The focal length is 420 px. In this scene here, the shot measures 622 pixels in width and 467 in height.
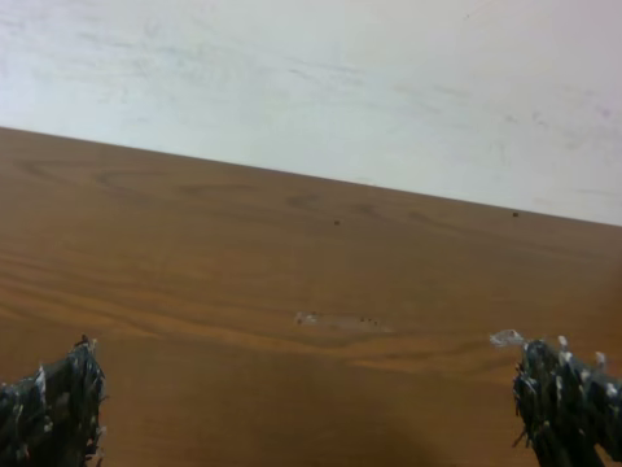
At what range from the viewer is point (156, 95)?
54.9 centimetres

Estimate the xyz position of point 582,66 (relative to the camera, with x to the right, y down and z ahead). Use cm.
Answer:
(34.1, -20.9, 53.2)

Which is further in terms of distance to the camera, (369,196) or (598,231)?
(598,231)

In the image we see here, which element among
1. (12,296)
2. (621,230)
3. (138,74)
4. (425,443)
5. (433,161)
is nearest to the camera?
(425,443)

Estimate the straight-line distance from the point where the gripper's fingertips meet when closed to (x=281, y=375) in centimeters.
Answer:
21.6

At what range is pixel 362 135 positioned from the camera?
0.58 metres

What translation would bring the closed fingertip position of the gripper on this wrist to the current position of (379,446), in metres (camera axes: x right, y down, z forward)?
(0.046, 0.100, 0.171)

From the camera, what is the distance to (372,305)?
0.39 metres

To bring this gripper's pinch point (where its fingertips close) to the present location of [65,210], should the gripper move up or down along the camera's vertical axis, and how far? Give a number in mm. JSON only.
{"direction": "up", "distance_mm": 58}

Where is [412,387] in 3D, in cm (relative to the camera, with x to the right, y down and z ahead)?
(7.5, 11.3, 31.2)

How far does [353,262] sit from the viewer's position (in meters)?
0.44

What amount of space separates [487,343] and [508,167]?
322mm

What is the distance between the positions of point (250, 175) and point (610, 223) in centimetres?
54.5

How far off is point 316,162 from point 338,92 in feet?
0.33

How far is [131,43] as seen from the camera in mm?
518

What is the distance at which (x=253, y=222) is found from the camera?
1.551ft

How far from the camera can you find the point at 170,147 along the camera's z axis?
1.916ft

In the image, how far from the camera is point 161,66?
0.53m

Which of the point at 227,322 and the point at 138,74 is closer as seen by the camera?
the point at 227,322

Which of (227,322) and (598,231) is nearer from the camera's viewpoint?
(227,322)

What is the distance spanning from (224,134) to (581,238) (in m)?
0.51

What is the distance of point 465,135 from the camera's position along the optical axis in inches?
22.63

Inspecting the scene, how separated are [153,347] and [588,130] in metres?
0.60

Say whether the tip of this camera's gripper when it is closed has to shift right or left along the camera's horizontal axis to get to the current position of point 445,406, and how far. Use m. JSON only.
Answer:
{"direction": "right", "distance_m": 0.099}

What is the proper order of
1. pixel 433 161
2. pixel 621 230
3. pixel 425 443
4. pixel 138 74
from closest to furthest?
1. pixel 425 443
2. pixel 138 74
3. pixel 433 161
4. pixel 621 230

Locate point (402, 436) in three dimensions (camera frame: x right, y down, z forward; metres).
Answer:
(0.059, 0.133, 0.276)

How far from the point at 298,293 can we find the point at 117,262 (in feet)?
0.54
